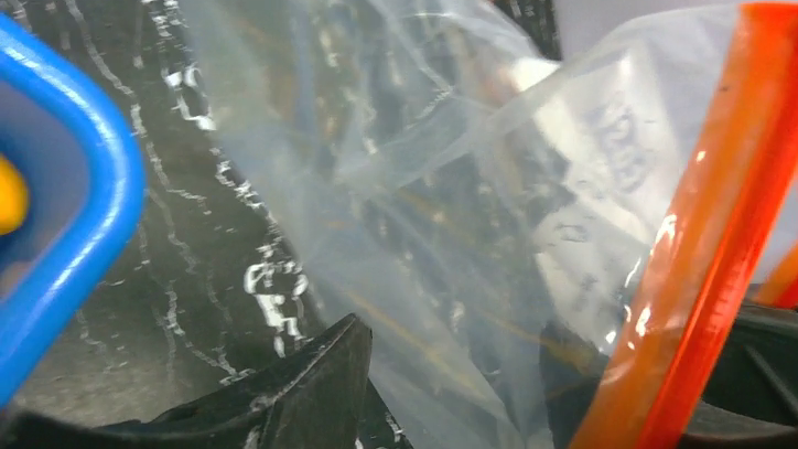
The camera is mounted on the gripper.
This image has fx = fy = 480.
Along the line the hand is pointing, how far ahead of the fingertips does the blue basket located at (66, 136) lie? 52 mm
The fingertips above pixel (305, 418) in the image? yes
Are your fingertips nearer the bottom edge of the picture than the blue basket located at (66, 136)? yes
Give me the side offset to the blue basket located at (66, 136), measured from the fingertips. 131 mm left
